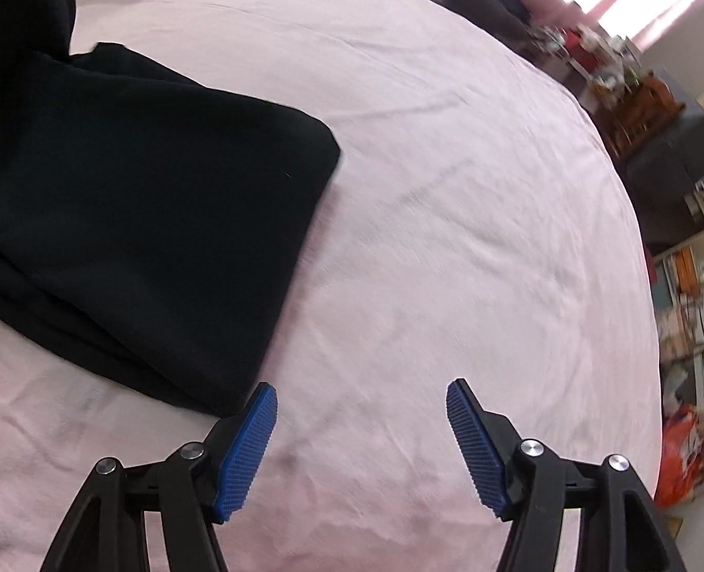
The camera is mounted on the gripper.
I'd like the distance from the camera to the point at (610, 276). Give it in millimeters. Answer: Approximately 349 mm
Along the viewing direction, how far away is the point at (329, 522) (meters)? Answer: Approximately 0.133 m
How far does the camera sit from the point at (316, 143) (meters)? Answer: Approximately 0.185 m
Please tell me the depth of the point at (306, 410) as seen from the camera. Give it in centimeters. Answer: Approximately 15.9 cm
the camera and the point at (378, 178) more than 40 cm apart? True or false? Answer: False
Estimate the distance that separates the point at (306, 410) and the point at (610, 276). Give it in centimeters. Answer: Approximately 44.7 cm
